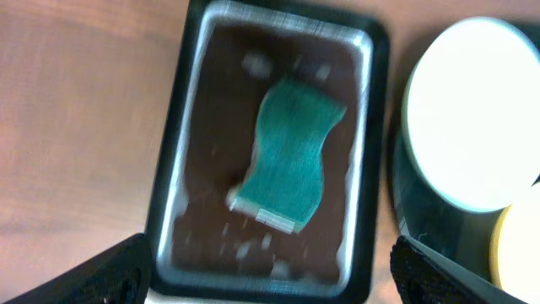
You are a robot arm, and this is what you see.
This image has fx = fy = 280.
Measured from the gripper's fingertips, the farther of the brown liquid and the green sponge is the brown liquid.
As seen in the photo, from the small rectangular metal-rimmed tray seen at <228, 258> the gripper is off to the right.
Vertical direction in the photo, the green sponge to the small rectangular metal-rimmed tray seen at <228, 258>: down.
